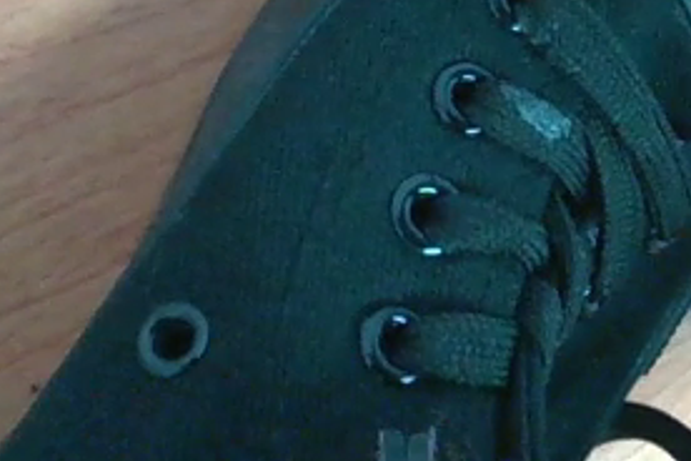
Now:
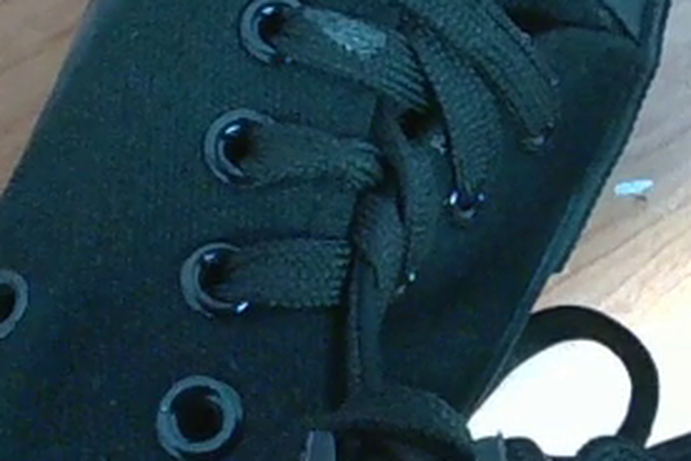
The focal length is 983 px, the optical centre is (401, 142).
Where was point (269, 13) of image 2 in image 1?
[465, 81]
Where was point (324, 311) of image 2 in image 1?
[492, 391]
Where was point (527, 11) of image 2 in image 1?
[676, 118]
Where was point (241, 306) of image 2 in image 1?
[415, 376]
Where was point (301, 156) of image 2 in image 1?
[484, 230]
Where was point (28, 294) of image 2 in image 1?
[209, 333]
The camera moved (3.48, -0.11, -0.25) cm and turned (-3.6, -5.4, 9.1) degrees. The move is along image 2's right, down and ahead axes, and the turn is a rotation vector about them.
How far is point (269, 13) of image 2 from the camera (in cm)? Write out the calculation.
Same point in image 1: (465, 81)
Lens distortion: small
With the camera's turn undone = (465, 81) rotated by (3.6, 5.4, -9.1) degrees = (544, 1)
Shift in x = 544 - 269 = 275 px
Pixels from centre = 544 - 401 = 143 px
Depth = (focal length × move right - pixels from centre × move ahead) / shift = (983 × 3.48 - 143 × (-0.25)) / 275 = (3420.84 - (-35.75)) / 275 = 3456.59 / 275 = 12.6 cm
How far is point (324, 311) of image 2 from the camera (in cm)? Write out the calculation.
Same point in image 1: (492, 391)
Lens distortion: small
With the camera's turn undone = (492, 391) rotated by (3.6, 5.4, -9.1) degrees = (618, 305)
Shift in x = 618 - 324 = 294 px
Pixels from centre = 618 - 401 = 217 px
Depth = (focal length × move right - pixels from centre × move ahead) / shift = (983 × 3.48 - 217 × (-0.25)) / 294 = (3420.84 - (-54.25)) / 294 = 3475.09 / 294 = 11.8 cm
